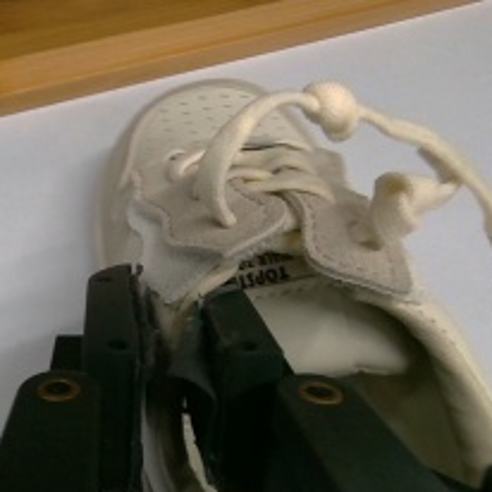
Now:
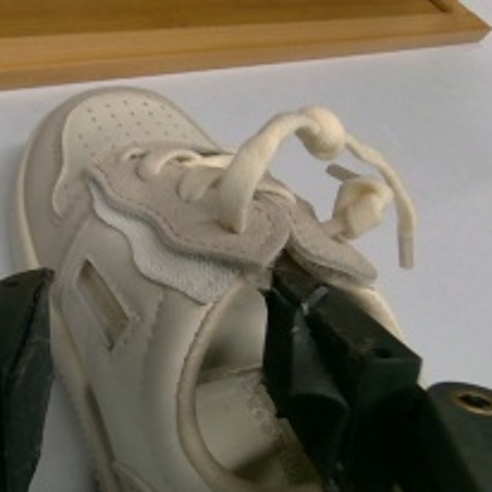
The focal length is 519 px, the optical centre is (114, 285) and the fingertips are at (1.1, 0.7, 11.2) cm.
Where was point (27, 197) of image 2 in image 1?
[103, 204]
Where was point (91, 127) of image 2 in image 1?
[160, 129]
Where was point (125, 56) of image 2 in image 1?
[208, 44]
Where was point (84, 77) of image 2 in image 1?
[168, 72]
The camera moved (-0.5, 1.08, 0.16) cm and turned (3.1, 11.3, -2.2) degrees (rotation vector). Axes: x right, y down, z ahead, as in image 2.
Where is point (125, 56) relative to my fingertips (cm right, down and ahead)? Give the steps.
Same point in image 1: (208, 44)
Lens distortion: small
Without the rotation = (208, 44) rotated by (-3.1, -11.3, 2.2) degrees = (112, 83)
Parallax in y = 83 - 56 = 27 px
Pixels from centre = 83 - 285 = -202 px
Depth = (focal length · move down - pixels from centre · move ahead) / parallax = (519 · 1.08 - (-202) · 0.16) / 27 = (560.52 - (-32.32)) / 27 = 592.84 / 27 = 22.0 cm
Right of the camera = (x - centre x) · depth / focal length = (125 - 114) · 22.0 / 519 = 0.5 cm
Down from the camera = (y - centre y) · depth / focal length = (56 - 285) · 22.0 / 519 = -9.7 cm
From the fingertips = (right, down, depth) - fingertips = (0.5, -9.7, 22.0) - (1.1, 0.7, 11.2) = (-0.6, -10.4, 10.8) cm
If I closed now, would that point be between the fingertips? no
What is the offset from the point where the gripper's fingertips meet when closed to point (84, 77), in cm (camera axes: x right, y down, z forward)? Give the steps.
Same point in image 1: (168, 72)
Lens distortion: small
Without the rotation = (168, 72) rotated by (-3.1, -11.3, 2.2) degrees = (73, 105)
Parallax in y = 105 - 77 = 28 px
Pixels from centre = 105 - 285 = -180 px
Depth = (focal length · move down - pixels from centre · move ahead) / parallax = (519 · 1.08 - (-180) · 0.16) / 28 = (560.52 - (-28.8)) / 28 = 589.32 / 28 = 21.0 cm
Right of the camera = (x - centre x) · depth / focal length = (84 - 114) · 21.0 / 519 = -1.2 cm
Down from the camera = (y - centre y) · depth / focal length = (77 - 285) · 21.0 / 519 = -8.4 cm
From the fingertips = (right, down, depth) - fingertips = (-1.2, -8.4, 21.0) - (1.1, 0.7, 11.2) = (-2.3, -9.1, 9.8) cm
If I closed now, would that point be between the fingertips? no
